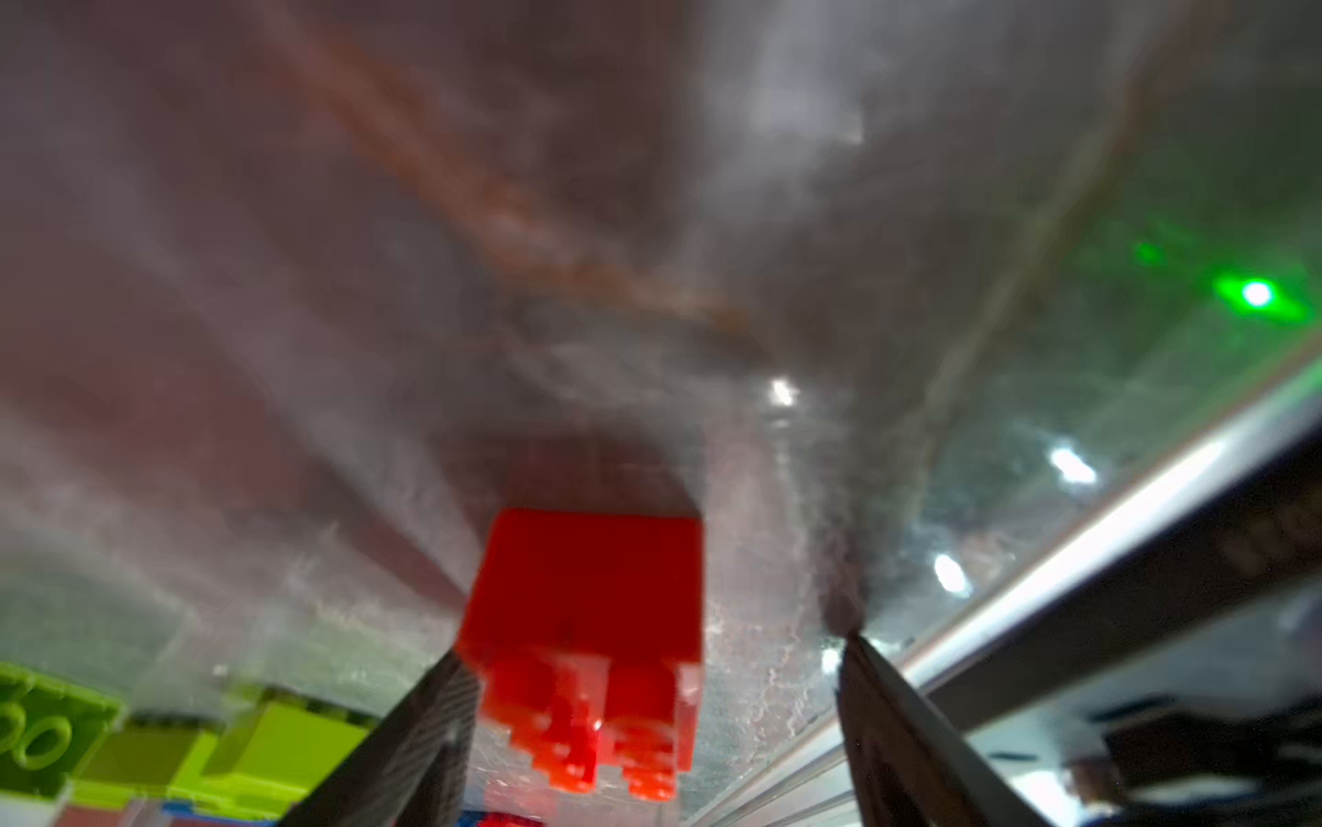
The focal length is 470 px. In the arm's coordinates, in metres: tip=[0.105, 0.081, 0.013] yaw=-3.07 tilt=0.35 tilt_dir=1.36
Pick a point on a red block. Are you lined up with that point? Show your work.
Red block: pixel (580, 635)
Going straight down, the gripper lands at: (647, 666)
Offset right in the picture ≈ -0.008 m
Offset up in the picture ≈ 0.039 m
Picture right, in the arm's axes = (cos(yaw), sin(yaw)) = (cos(-3.07), sin(-3.07)) = (-0.997, -0.072)
Picture up, in the arm's axes = (-sin(yaw), cos(yaw)) = (0.072, -0.997)
Move = offset right * picture right + offset up * picture up = -0.008 * (-0.997, -0.072) + 0.039 * (0.072, -0.997) = (0.011, -0.038) m
New position = tip + move = (0.105, 0.081) + (0.011, -0.038) = (0.116, 0.043) m
Distance to move = sqrt(0.011^2 + (-0.038)^2) = 0.040 m
Lined up (within 0.02 m)? 0.040 >= 0.02, so no
